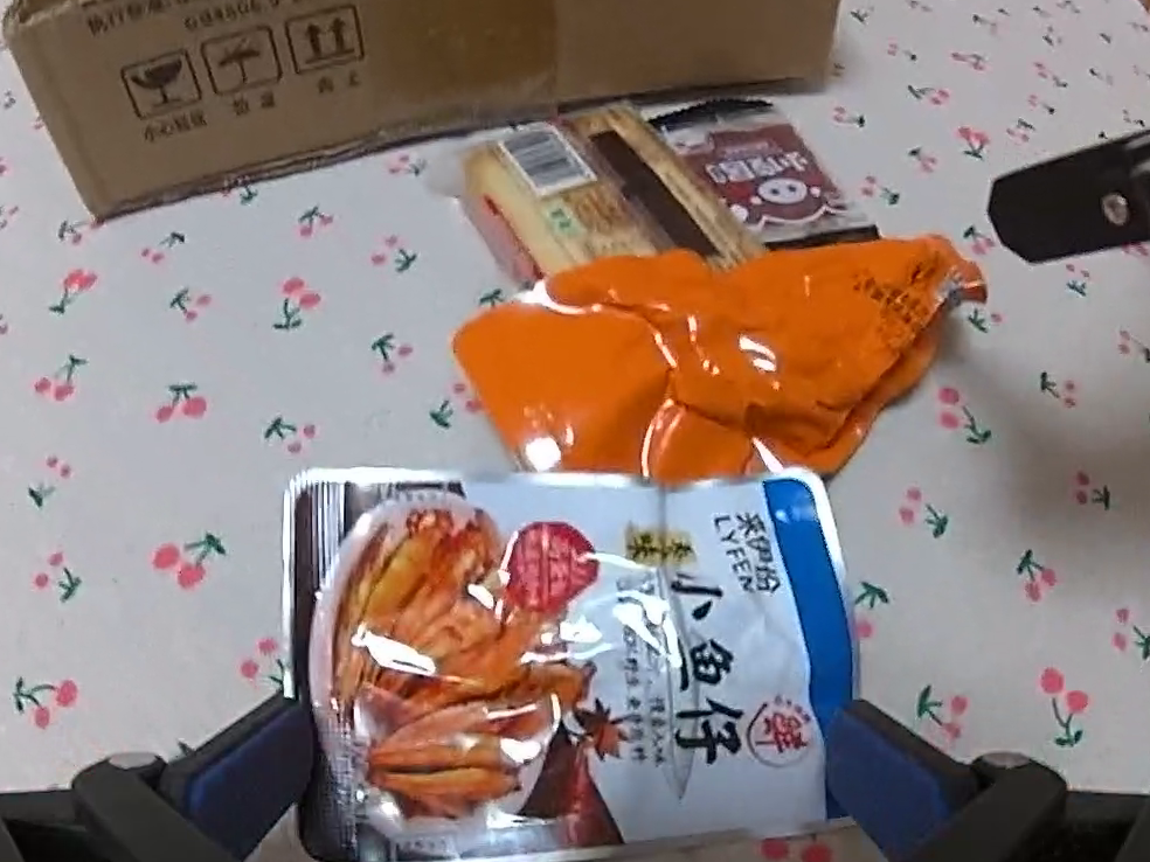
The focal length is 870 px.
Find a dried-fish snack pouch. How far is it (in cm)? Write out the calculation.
Position in the image: (537, 665)
Edges: (293, 669), (854, 669)
Span in pixels = 854 − 293 = 561 px
Actual span ≈ 10.1 cm
Distance from the camera = focal length × actual span / span in pixels = 870 × 10.1 / 561 = 15.7 cm
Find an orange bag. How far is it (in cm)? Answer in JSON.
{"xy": [673, 369], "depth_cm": 17.9}
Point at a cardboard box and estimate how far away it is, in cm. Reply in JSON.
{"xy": [251, 58], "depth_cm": 20.5}
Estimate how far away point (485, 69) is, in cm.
23.2
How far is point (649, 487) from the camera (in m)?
0.169
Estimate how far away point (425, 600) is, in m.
0.153
